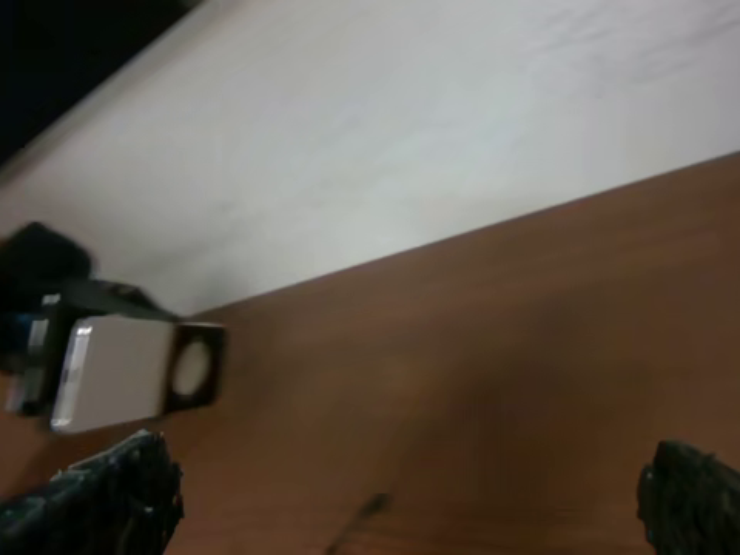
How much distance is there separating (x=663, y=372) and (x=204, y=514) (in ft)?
1.618

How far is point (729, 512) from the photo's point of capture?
0.067 m

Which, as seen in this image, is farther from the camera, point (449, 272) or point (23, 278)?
point (449, 272)

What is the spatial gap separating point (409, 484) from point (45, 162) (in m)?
0.773

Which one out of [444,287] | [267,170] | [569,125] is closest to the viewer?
[569,125]

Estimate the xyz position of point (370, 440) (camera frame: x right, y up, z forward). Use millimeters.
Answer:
(2, -162, 502)

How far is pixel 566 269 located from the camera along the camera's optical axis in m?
0.510

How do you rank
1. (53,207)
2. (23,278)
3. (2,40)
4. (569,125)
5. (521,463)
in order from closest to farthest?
(521,463) < (23,278) < (569,125) < (2,40) < (53,207)

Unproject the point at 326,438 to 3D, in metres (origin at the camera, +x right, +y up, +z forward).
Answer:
(-0.046, -0.172, 0.540)

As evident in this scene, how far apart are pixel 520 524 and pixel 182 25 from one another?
0.623 metres

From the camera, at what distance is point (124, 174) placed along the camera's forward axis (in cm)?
80.3

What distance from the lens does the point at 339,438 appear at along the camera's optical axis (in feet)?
1.730

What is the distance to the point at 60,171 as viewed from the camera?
2.767ft

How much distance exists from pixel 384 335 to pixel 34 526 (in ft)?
1.802

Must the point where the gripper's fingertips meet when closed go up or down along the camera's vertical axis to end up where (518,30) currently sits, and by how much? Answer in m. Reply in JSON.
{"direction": "up", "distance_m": 0.279}

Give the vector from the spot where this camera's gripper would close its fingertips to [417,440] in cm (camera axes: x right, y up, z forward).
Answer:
(3.6, -11.8, 37.2)

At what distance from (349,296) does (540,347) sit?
0.331 m

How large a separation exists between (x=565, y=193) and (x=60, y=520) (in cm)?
60.1

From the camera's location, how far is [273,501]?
52.1cm

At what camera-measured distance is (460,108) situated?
556mm

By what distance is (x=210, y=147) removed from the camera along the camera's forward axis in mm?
709

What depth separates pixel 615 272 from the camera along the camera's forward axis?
0.468 metres

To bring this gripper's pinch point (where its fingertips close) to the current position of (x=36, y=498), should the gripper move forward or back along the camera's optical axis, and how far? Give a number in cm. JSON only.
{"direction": "back", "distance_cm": 2.4}

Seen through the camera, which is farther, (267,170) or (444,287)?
(267,170)

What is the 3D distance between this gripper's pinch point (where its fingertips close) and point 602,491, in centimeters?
30.8

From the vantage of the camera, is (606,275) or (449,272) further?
(449,272)

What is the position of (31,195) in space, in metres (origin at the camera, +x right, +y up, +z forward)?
(-0.580, 0.142, 0.910)
